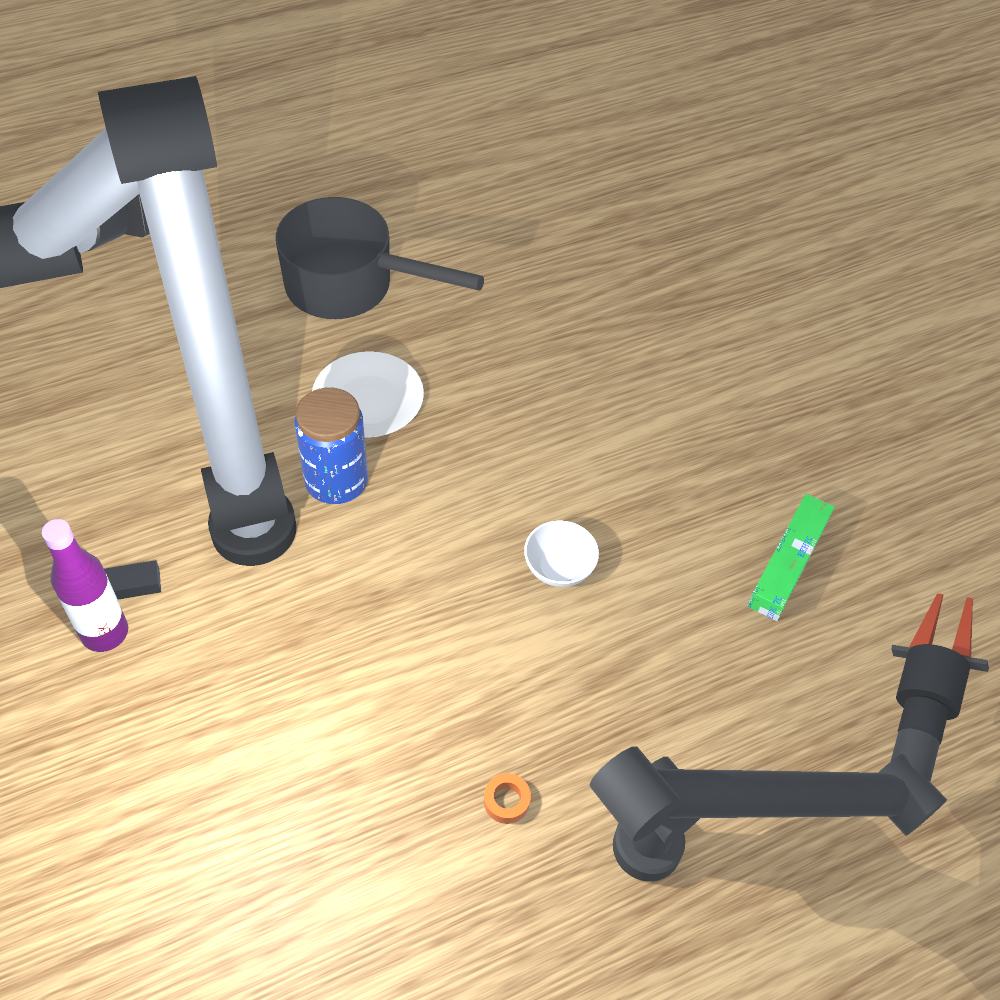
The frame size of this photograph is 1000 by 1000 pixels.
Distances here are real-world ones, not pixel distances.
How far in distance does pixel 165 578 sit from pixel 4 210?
50.3 centimetres

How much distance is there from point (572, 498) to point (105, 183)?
29.53 inches

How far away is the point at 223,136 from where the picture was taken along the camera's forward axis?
6.820 feet

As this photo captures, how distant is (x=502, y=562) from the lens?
1606 millimetres

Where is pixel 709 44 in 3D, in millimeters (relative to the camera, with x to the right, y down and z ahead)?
(396, -862, 2282)

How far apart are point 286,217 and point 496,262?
336mm

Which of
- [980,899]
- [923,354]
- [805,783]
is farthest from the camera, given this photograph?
[923,354]

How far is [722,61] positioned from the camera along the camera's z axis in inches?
88.69

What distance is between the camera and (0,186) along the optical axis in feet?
6.52

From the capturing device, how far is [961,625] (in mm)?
1434

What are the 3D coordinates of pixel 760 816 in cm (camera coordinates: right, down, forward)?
(26.4, 32.1, 122.4)

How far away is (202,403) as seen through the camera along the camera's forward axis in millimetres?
1393

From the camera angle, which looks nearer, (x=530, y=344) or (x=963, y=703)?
(x=963, y=703)

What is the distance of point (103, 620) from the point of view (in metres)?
1.46

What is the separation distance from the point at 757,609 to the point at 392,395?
0.60 meters

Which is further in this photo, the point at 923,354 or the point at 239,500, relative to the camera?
the point at 923,354

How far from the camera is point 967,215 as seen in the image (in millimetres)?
2033
